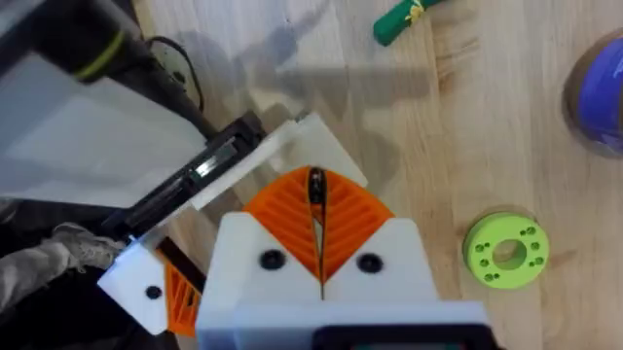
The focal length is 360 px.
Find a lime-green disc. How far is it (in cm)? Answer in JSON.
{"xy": [502, 228], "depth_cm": 38.5}
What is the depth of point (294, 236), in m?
0.16
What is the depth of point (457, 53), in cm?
36.1
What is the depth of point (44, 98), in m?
0.11
